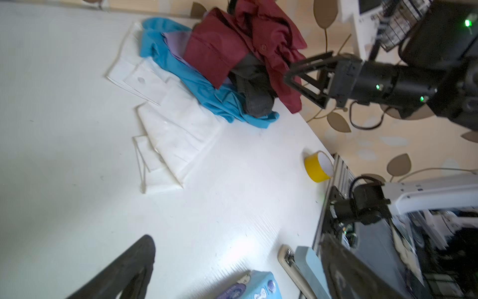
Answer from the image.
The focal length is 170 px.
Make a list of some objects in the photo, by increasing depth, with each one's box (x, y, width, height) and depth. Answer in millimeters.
blue tissue pack: [216, 271, 66, 28], 246 mm
white cloth: [107, 23, 120, 170], 339 mm
dark red shirt: [183, 0, 124, 113], 374 mm
purple cloth: [162, 31, 70, 53], 406 mm
dark gray cloth: [229, 52, 48, 66], 430 mm
blue cloth: [140, 17, 139, 111], 432 mm
yellow tape roll: [304, 151, 29, 32], 519 mm

